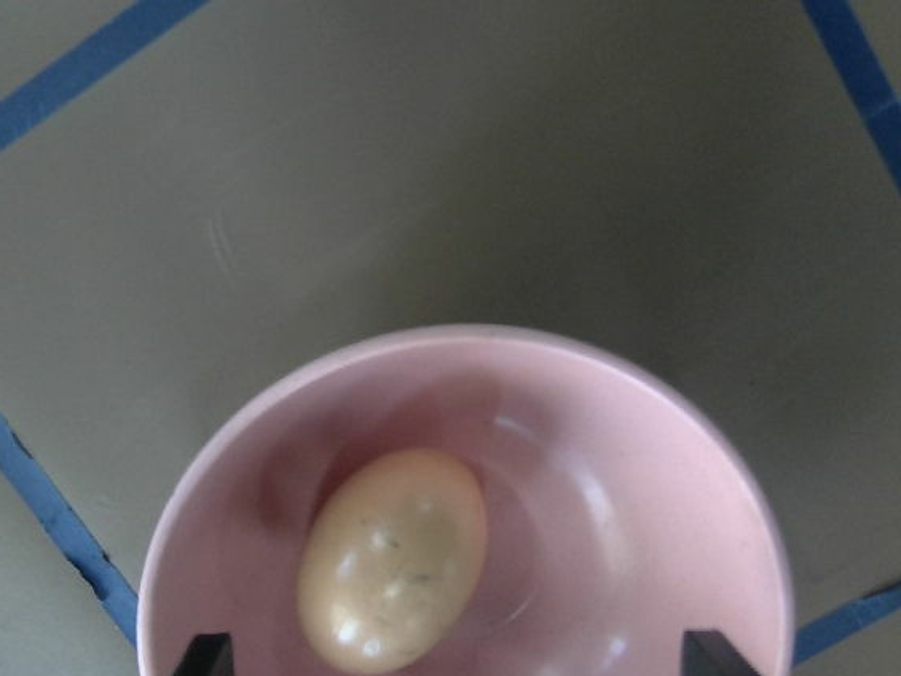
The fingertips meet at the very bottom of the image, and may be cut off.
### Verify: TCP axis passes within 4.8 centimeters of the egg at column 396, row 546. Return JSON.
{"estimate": true}

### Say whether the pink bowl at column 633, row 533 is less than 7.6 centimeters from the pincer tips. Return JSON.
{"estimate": true}

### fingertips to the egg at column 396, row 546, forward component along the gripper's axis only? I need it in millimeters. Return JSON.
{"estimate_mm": 19}

